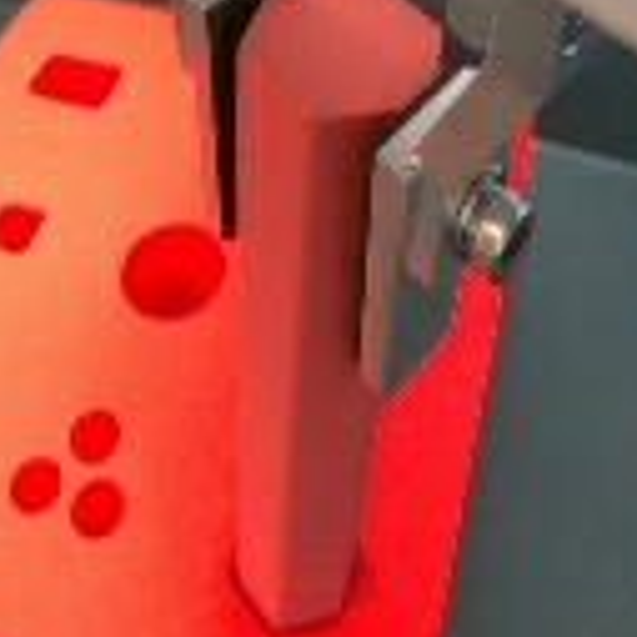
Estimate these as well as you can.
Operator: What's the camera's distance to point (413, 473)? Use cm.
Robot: roughly 22.3 cm
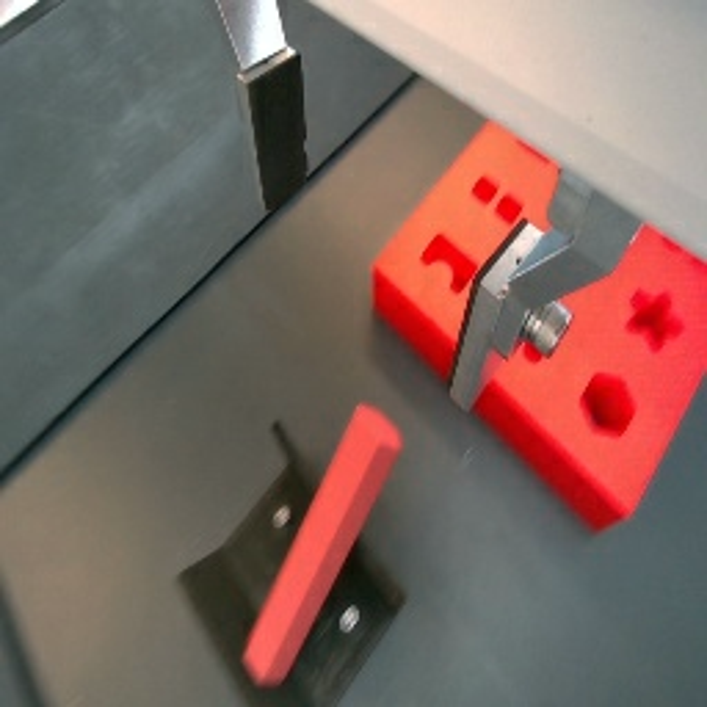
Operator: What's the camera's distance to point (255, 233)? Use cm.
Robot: roughly 44.1 cm
